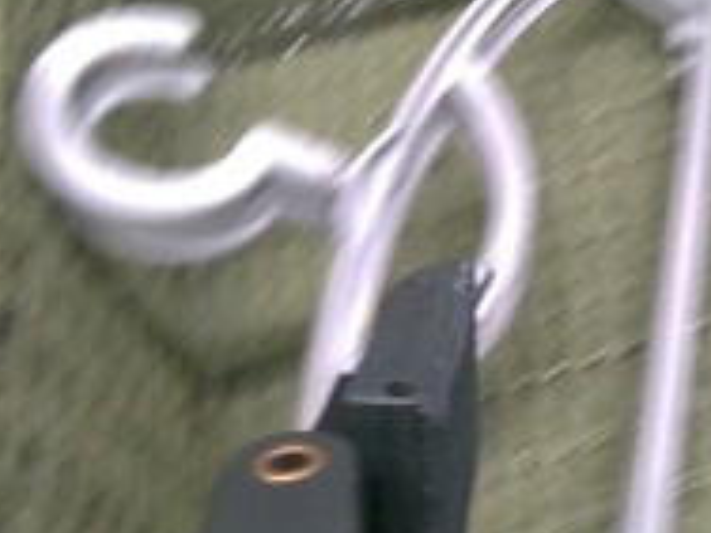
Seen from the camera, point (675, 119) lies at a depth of 29.7 cm.
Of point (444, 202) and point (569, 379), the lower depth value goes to point (569, 379).
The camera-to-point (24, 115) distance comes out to 21.6 cm.
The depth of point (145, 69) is 24.5 cm.
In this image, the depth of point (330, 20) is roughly 35.0 cm.
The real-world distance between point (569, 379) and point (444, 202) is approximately 8.4 cm.
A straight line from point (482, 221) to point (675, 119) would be 8.5 cm long.
